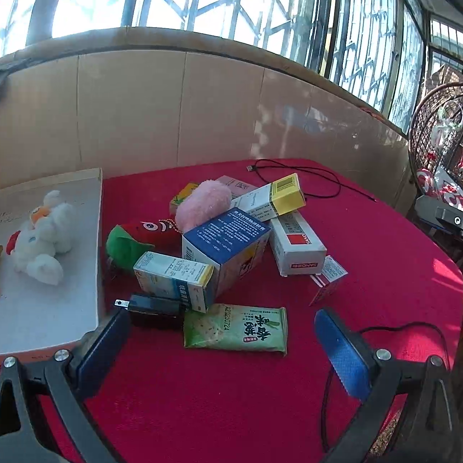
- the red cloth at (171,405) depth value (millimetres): 128
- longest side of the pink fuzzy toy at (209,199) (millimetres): 67
